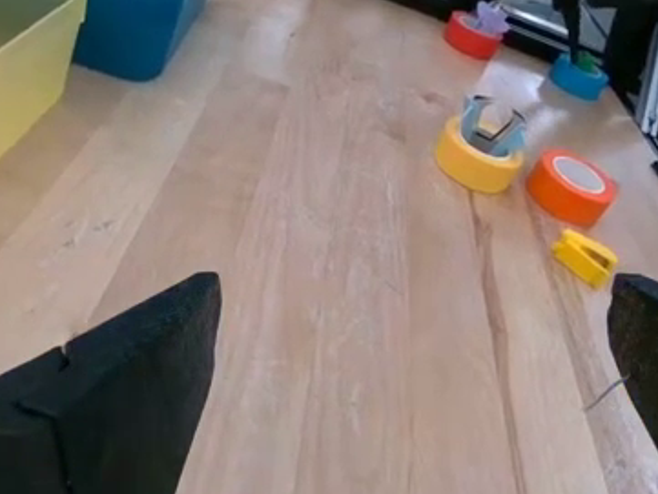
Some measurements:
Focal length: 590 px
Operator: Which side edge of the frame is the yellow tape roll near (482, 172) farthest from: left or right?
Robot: left
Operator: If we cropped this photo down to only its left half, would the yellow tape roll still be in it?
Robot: no
